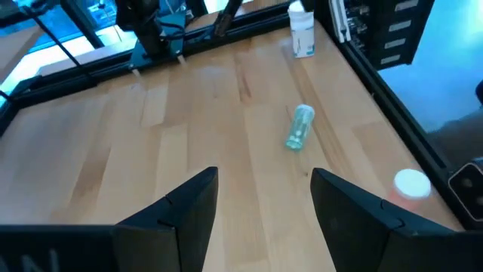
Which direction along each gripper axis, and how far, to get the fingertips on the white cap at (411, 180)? Right by 5.3 inches, down by 2.0 inches, forward by 3.4 inches
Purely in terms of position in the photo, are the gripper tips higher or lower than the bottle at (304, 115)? Lower
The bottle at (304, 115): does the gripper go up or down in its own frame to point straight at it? Down
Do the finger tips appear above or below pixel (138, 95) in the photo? Below
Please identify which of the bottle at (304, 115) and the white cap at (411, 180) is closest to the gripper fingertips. The white cap
